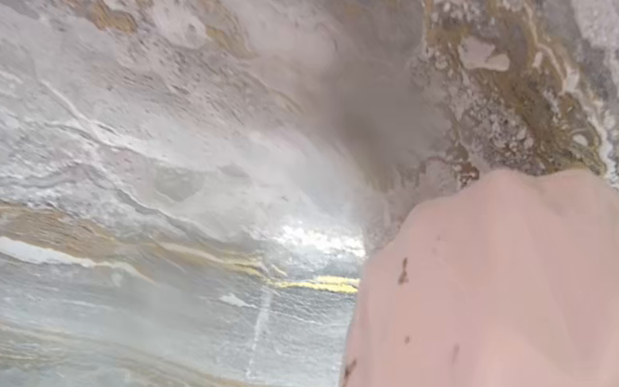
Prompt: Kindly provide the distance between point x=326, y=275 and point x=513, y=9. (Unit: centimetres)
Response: 10.0 cm

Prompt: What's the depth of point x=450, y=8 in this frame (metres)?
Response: 0.157 m

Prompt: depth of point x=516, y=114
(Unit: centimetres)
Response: 16.3 cm

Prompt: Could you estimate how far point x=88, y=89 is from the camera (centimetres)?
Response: 17.7 cm

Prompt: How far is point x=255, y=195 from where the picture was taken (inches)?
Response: 7.1 in

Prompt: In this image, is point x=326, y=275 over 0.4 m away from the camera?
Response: no

